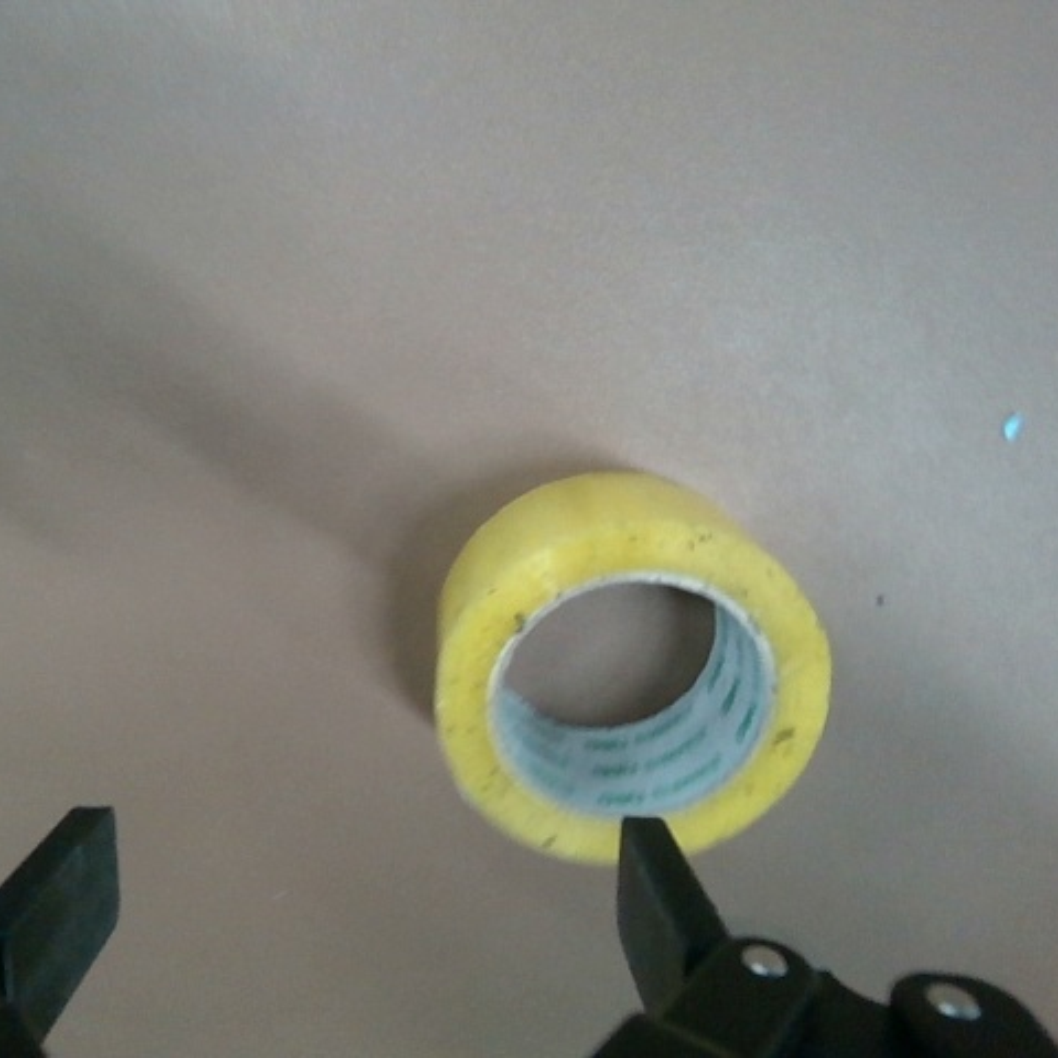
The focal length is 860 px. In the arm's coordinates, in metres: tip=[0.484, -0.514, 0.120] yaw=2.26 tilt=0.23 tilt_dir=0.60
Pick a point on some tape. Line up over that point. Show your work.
Tape: pixel (704, 765)
Spot straight below the gripper: (398, 612)
Gap right in the image ~ 0.091 m
Gap up in the image ~ -0.035 m
Image right, in the arm's axes = (cos(yaw), sin(yaw)) = (cos(2.26), sin(2.26)) = (-0.636, 0.772)
Image up, in the arm's axes = (-sin(yaw), cos(yaw)) = (-0.772, -0.636)
Move = gap right * image right + gap up * image up = 0.091 * (-0.636, 0.772) + (-0.035) * (-0.772, -0.636) = (-0.031, 0.093) m
Target = tip + move = (0.484, -0.514) + (-0.031, 0.093) = (0.453, -0.421) m
Length of the move = sqrt((-0.031)**2 + 0.093**2) = 0.098 m
Lined up already (within 0.02 m)? 0.098 >= 0.02, so no
